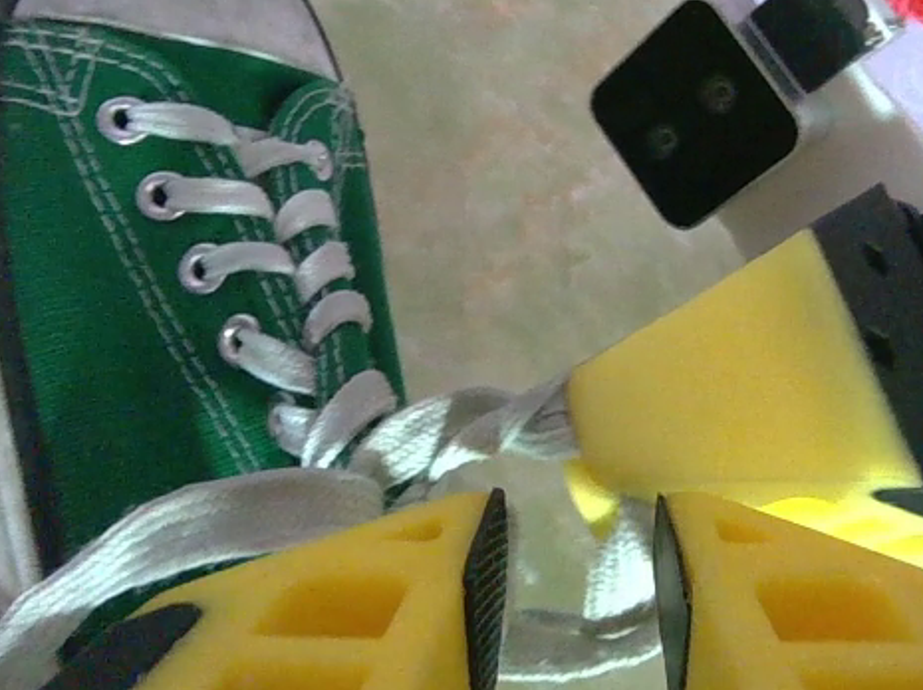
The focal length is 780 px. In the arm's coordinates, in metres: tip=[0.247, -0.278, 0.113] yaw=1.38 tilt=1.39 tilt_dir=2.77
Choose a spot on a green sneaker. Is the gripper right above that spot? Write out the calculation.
Green sneaker: pixel (163, 292)
Where the gripper would land: (580, 480)
Error right in the picture ≈ -0.041 m
Error up in the picture ≈ 0.048 m
Picture right, in the arm's axes = (cos(yaw), sin(yaw)) = (cos(1.38), sin(1.38)) = (0.190, 0.982)
Picture up, in the arm's axes = (-sin(yaw), cos(yaw)) = (-0.982, 0.190)
Move = error right × picture right + error up × picture up = -0.041 × (0.190, 0.982) + 0.048 × (-0.982, 0.190) = (-0.055, -0.031) m
New position = tip + move = (0.247, -0.278) + (-0.055, -0.031) = (0.192, -0.309) m
Distance to move = √((-0.055)² + (-0.031)²) = 0.063 m
Lined up (within 0.02 m)? 0.063 ≥ 0.02, so no
